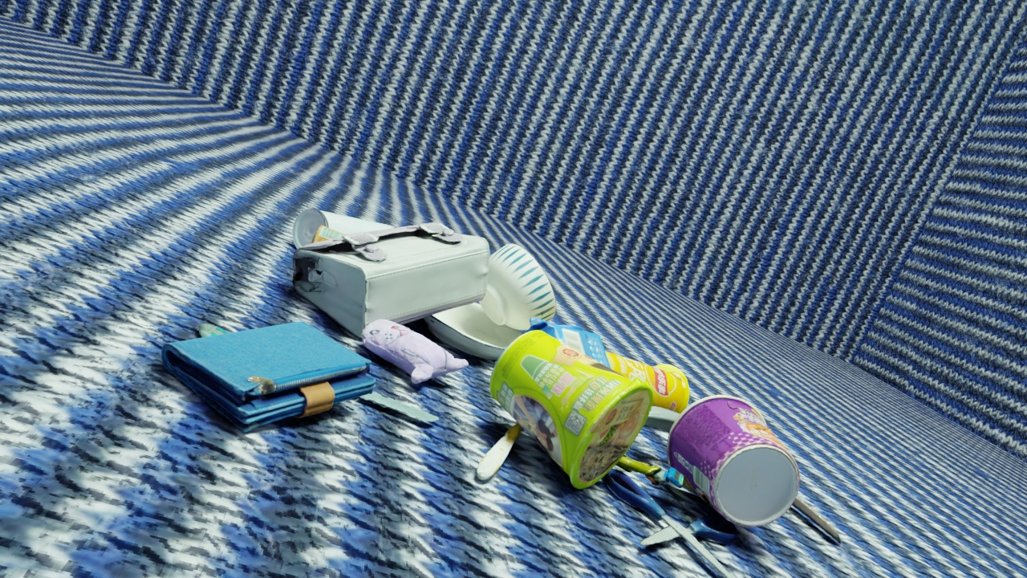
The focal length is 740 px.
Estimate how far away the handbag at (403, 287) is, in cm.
88.4
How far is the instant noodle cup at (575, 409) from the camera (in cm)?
67.7
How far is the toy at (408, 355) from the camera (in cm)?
75.8
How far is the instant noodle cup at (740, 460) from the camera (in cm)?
71.4
